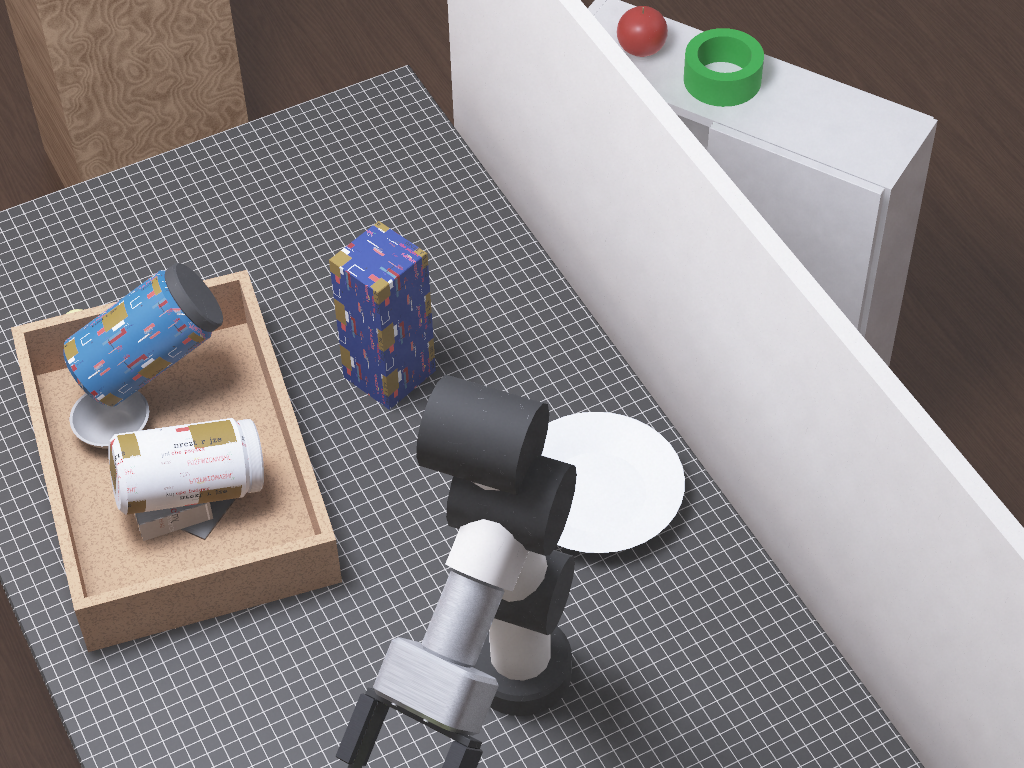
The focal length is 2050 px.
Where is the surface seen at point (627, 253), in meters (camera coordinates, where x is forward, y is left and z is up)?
(2.306, -0.130, 0.147)

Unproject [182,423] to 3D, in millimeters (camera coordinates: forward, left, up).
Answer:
(2204, 355, -43)

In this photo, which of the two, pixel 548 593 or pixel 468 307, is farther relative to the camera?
pixel 468 307

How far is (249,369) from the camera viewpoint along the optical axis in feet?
7.382

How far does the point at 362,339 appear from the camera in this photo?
7.070ft

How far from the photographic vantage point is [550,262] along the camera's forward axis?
7.703 ft

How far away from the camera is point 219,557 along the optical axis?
2.092 metres

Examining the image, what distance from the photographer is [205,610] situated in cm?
203.6

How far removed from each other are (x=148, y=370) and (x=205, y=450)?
0.132 meters

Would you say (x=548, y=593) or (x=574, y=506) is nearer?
(x=548, y=593)

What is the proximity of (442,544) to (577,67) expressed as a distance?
545 millimetres

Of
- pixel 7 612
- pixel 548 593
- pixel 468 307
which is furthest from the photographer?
pixel 7 612

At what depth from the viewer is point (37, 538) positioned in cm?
211.5

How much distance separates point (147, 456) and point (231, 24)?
5.035 feet

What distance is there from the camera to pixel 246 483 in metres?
2.077

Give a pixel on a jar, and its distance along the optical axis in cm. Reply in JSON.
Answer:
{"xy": [185, 465], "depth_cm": 204.8}

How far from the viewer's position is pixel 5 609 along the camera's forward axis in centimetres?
315.4

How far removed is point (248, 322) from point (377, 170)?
0.292 m
